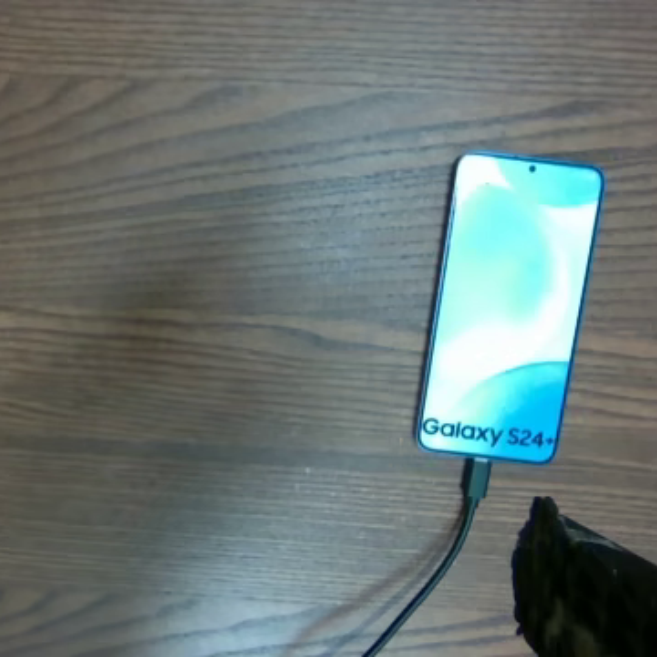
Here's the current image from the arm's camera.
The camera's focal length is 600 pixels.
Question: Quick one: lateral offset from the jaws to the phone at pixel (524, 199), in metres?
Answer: right by 0.144 metres

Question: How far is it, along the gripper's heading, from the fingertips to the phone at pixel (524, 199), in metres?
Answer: 0.230 metres

